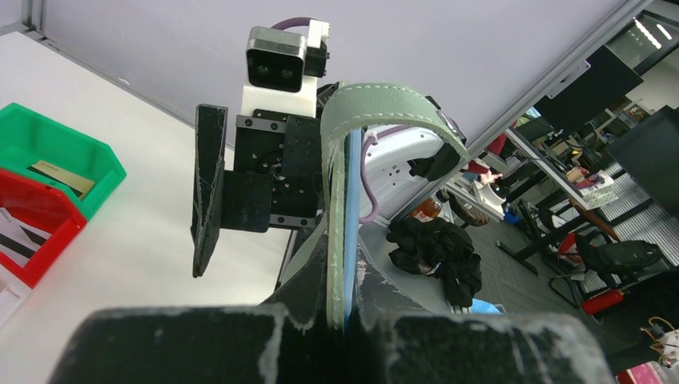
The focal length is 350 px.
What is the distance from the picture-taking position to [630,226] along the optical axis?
11.983ft

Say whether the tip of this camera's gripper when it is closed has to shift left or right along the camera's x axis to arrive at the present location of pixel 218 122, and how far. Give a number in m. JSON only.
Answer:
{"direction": "left", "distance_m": 0.090}

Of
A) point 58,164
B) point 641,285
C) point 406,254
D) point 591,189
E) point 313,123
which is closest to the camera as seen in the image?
point 313,123

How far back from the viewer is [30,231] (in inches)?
19.77

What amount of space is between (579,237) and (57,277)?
4222 millimetres

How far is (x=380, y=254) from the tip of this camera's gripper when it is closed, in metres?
0.811

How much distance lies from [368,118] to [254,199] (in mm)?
214

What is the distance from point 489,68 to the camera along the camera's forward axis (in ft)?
2.529

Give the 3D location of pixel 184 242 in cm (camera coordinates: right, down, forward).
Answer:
(-29.6, 9.2, 63.6)

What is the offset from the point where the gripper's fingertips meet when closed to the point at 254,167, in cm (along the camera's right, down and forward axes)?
(-7.4, -4.0, 14.0)

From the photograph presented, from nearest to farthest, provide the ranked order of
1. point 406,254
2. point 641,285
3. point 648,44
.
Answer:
point 406,254 → point 641,285 → point 648,44

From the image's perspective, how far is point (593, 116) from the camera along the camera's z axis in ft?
2.975

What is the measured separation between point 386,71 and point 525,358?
819 mm

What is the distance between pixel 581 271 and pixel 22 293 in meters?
4.574

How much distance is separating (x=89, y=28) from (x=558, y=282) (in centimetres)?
429.4

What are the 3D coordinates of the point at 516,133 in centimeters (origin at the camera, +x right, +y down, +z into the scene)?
(50.0, -17.5, 100.9)

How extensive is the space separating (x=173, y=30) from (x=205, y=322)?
0.913 metres

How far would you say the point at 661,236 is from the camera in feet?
11.241

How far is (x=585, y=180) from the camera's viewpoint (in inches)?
117.05

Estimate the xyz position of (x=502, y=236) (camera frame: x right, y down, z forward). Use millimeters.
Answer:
(1639, 452, 3600)

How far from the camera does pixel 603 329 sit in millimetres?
3544

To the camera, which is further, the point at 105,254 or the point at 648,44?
the point at 648,44

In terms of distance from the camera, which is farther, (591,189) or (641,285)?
(641,285)

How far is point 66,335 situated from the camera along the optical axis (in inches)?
17.96

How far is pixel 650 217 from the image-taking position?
3.545m

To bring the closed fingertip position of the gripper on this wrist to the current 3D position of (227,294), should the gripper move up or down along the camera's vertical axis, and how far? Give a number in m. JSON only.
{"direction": "down", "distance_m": 0.163}
